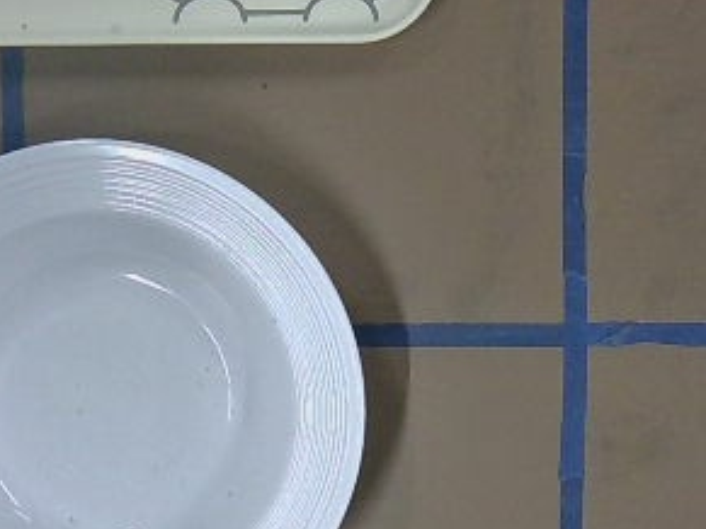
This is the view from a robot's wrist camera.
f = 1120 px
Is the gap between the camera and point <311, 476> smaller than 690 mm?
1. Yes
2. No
1. Yes

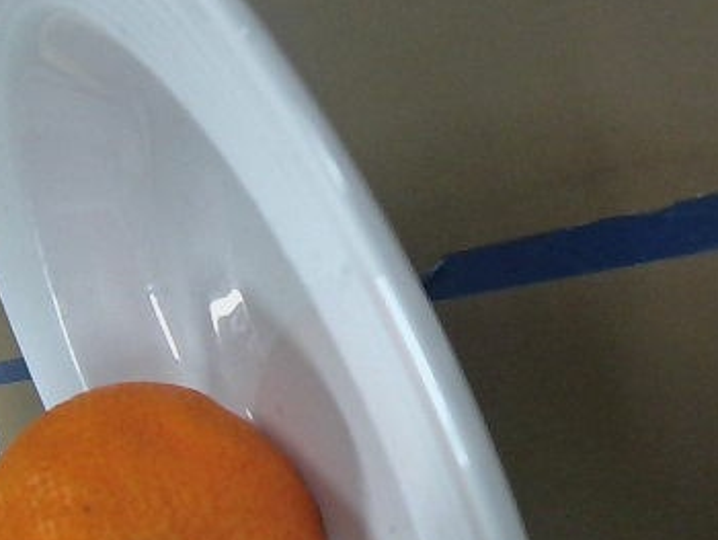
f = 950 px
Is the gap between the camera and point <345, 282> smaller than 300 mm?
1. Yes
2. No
1. Yes

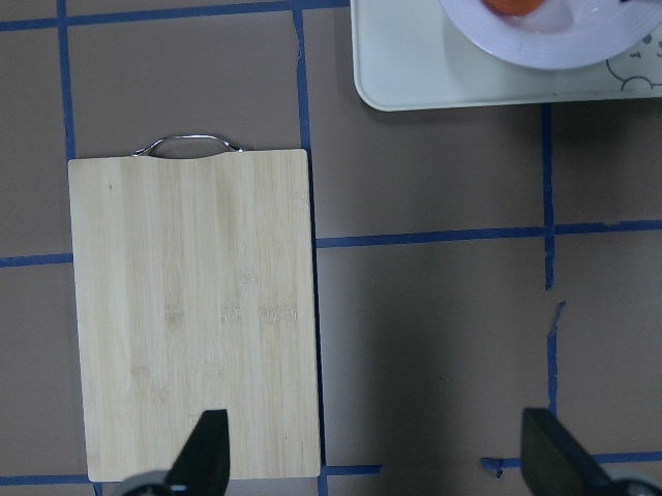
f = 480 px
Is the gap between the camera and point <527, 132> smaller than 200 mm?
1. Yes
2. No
2. No

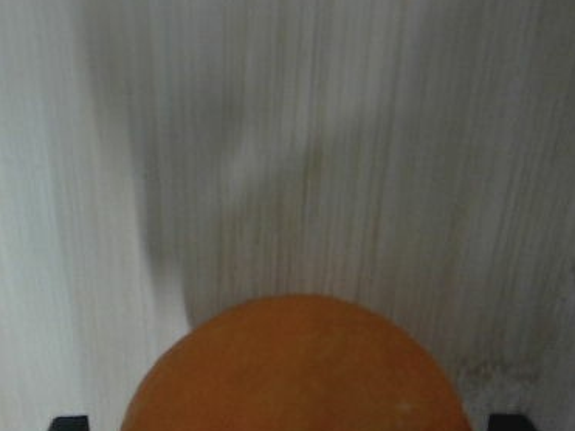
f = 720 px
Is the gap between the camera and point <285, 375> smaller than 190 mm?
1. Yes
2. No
1. Yes

